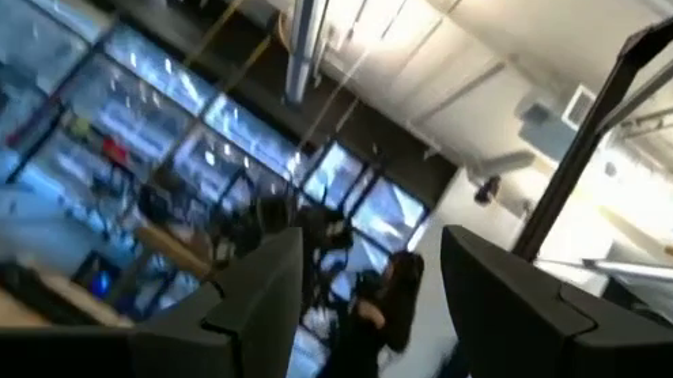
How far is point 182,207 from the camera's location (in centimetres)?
413.4

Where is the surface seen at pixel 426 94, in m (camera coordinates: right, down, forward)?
(0.805, -0.852, 3.935)

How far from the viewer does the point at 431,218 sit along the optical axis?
432.8cm

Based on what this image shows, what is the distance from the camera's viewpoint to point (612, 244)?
3643mm

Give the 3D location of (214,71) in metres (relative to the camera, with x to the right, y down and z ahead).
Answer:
(-1.222, -1.176, 4.343)

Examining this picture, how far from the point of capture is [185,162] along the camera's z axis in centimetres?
423.5

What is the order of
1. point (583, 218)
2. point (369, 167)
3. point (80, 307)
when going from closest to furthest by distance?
point (80, 307) < point (583, 218) < point (369, 167)

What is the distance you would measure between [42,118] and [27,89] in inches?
12.79

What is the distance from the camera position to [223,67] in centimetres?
435.9

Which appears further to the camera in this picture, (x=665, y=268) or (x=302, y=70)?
(x=302, y=70)

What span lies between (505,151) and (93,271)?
11.031 ft

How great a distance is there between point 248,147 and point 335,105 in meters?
0.981

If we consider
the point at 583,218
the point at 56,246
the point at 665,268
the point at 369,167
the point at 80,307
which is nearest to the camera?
the point at 80,307

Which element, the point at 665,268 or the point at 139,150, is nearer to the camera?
the point at 665,268

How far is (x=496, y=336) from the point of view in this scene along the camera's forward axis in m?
0.079

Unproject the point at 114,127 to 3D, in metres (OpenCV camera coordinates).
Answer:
(-2.139, -0.599, 4.200)

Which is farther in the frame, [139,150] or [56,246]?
[139,150]

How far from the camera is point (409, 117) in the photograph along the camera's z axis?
4.429 metres

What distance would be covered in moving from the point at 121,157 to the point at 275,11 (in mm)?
2038

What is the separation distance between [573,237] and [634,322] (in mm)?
4179

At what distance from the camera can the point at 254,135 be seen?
4.368m

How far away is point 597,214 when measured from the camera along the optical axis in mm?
3632

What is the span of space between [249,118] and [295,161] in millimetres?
628
